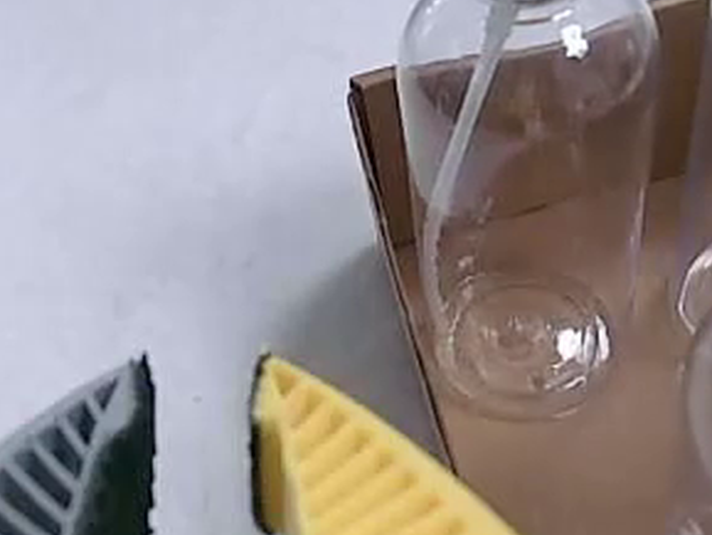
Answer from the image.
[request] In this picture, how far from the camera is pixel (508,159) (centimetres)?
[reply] Estimated at 17.0 cm.
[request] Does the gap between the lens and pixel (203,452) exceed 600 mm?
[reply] no
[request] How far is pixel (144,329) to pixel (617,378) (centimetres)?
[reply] 10.5 cm
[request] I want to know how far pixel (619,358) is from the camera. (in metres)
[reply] Close to 0.233 m.
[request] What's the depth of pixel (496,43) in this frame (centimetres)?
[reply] It's roughly 15.4 cm from the lens.
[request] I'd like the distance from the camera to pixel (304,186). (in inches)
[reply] Close to 11.0 in.
